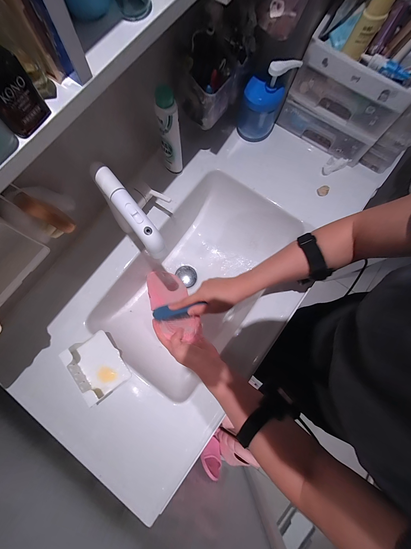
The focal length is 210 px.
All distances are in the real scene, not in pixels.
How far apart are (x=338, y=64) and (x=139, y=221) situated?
20.15 inches

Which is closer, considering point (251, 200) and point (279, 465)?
point (279, 465)

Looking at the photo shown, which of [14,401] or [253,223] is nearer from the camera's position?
[14,401]

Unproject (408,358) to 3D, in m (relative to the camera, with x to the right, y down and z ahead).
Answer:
(0.176, 0.075, 0.189)

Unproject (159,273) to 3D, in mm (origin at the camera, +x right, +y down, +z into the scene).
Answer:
(-131, 1, 583)

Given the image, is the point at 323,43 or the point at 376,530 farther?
the point at 323,43

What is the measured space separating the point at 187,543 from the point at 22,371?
25.33 inches

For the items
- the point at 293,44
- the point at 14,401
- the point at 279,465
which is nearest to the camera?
the point at 279,465

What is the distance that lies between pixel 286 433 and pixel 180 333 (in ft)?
0.740

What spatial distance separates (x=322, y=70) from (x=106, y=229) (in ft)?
1.881

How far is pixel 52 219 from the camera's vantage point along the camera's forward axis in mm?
335

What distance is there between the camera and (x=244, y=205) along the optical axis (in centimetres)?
57.6

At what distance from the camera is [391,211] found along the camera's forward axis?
11.15 inches

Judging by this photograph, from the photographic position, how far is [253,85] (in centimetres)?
50.0

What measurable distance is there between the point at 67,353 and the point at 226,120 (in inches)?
26.87

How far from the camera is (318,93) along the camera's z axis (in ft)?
1.716

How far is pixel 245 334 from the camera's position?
0.449m

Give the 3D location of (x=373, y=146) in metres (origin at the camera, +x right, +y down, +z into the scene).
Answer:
(0.396, -0.297, 0.551)

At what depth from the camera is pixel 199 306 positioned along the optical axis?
41.4 centimetres

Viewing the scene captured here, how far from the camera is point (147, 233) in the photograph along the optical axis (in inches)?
11.37

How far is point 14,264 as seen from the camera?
34.8cm

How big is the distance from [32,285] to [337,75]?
77.8 cm

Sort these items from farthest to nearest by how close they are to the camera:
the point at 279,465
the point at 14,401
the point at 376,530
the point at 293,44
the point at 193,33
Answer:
1. the point at 293,44
2. the point at 193,33
3. the point at 14,401
4. the point at 279,465
5. the point at 376,530
